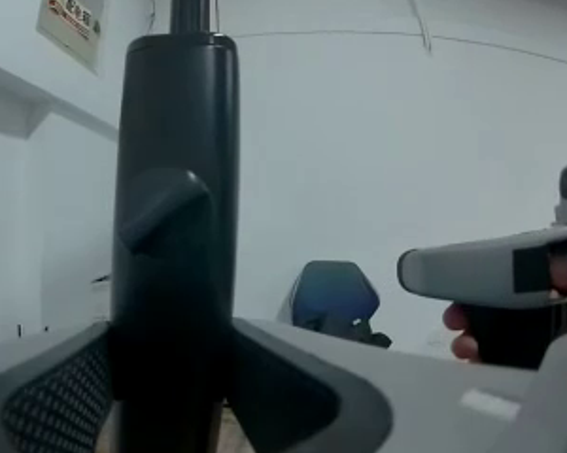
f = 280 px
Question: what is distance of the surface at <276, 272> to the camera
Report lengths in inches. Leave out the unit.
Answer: 64.2

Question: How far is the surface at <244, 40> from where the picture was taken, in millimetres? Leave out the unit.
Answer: 1509

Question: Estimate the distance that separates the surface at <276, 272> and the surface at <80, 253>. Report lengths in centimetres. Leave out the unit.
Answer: 103.3

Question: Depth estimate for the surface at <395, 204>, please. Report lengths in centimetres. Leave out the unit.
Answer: 167.9

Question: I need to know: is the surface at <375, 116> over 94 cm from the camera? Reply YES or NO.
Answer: YES

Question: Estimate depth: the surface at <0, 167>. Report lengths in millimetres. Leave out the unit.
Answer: 612

